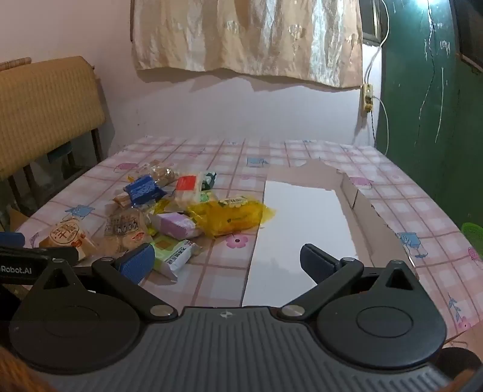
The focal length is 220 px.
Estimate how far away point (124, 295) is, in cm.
6.0
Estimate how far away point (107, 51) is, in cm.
99.4
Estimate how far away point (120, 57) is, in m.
1.015
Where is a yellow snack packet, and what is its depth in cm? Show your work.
Location: (223, 216)
Edges: (195, 222), (267, 207)
Size in pixels = sqrt((267 - 195)^2 + (222 - 207)^2) = 74 px
True size: about 10.9 cm
Distance = focal length * true size / size in pixels = 220 * 10.9 / 74 = 32.4 cm
